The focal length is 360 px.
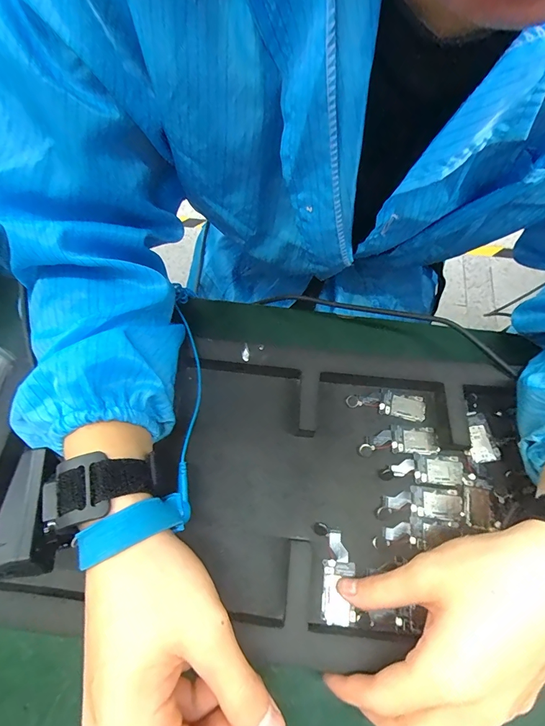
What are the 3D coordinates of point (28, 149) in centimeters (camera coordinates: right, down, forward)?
(-14.7, -12.9, 21.8)

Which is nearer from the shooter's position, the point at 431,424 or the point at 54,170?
the point at 54,170

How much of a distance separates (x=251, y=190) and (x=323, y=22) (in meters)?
0.105

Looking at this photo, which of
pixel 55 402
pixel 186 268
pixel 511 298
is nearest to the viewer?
pixel 55 402

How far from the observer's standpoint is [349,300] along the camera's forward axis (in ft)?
1.495

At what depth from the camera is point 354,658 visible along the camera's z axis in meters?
0.221

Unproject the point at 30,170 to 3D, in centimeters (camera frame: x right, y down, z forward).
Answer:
(-15.0, -11.9, 22.3)

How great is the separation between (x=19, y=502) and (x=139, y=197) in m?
0.216

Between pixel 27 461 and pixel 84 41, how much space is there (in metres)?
0.236

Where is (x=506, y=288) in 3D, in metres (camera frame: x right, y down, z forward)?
(0.761, -0.241, 1.172)

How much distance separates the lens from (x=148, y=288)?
270mm

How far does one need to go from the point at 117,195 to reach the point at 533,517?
0.327 metres

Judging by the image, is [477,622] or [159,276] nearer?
[477,622]

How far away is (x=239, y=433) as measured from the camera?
299 millimetres

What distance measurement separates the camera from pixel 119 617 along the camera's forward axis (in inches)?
6.65

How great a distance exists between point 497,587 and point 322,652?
0.112 metres

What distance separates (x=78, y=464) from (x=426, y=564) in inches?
8.26

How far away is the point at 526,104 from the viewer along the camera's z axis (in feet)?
0.580

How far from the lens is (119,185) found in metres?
0.241

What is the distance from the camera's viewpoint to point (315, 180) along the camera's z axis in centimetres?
23.4

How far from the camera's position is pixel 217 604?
0.183 metres

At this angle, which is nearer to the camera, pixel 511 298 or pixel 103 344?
pixel 103 344

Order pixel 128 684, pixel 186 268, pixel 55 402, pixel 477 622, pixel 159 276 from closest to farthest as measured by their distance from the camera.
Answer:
pixel 128 684 → pixel 477 622 → pixel 55 402 → pixel 159 276 → pixel 186 268
